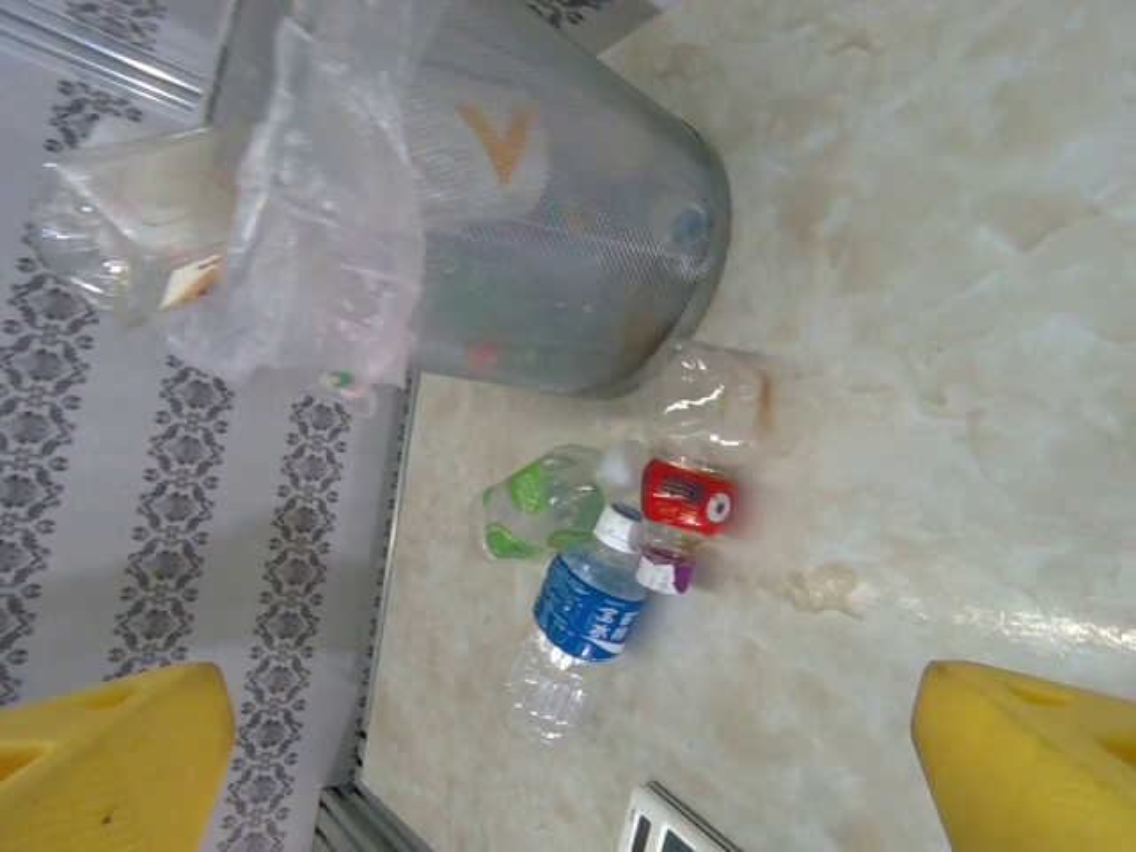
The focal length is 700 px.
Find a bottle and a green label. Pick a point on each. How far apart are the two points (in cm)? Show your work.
Bottle: pixel (590, 602), depth: about 41.6 cm
Green label: pixel (503, 545), depth: about 50.0 cm
Gap across the image: about 6.3 cm
Depth gap = 50.0 - 41.6 = 8.4 cm
Distance = sqrt(gap across the image^2 + depth gap^2) = sqrt(6.3^2 + 8.4^2) = 10.5 cm
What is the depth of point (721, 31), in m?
0.490
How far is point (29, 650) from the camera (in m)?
0.641
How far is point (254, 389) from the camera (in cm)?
77.0
